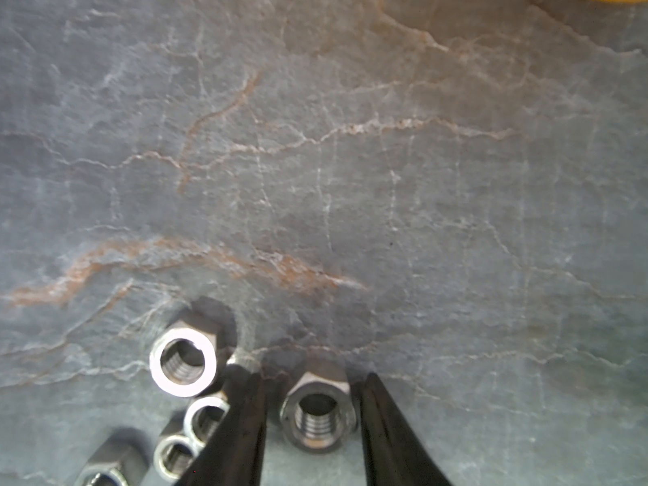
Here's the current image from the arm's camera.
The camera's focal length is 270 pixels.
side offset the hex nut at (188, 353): 4.3 centimetres to the left.
